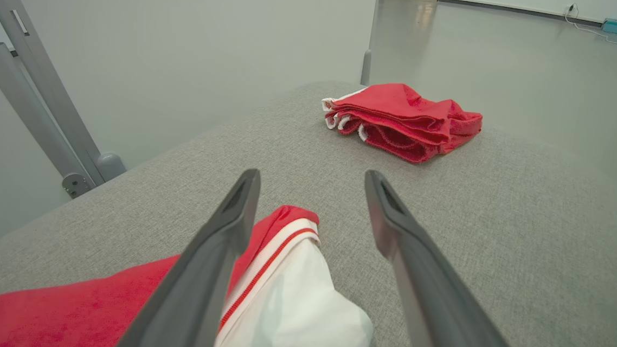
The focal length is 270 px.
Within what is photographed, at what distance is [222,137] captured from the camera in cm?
34.2

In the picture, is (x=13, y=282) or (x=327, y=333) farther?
(x=13, y=282)

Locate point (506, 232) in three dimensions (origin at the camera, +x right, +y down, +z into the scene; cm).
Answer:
(17.2, 5.1, 23.1)

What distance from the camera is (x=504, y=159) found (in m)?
0.314

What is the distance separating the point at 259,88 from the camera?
73.8 centimetres

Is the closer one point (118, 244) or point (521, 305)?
point (521, 305)

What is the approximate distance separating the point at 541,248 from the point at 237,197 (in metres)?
0.261

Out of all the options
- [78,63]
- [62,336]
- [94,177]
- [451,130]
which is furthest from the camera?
[94,177]

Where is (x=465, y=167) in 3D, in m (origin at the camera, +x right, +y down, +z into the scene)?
(0.174, -0.007, 0.296)

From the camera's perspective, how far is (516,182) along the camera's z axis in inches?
11.15

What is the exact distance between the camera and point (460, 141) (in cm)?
31.9

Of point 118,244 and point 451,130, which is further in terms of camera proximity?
point 451,130

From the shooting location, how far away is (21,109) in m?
0.373

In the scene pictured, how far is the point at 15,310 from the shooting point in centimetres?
11.9

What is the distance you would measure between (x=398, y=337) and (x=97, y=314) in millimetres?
167

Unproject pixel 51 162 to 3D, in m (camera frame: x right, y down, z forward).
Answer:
(-0.450, -0.018, 0.432)

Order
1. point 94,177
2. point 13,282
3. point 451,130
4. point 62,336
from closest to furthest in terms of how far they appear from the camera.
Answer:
point 62,336 < point 13,282 < point 451,130 < point 94,177

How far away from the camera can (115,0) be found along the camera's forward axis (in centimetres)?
40.9

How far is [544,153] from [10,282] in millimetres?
550

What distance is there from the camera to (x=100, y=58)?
0.430m

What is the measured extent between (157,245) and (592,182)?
449mm

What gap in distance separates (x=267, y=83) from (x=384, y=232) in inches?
29.11

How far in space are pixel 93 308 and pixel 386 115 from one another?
284 mm
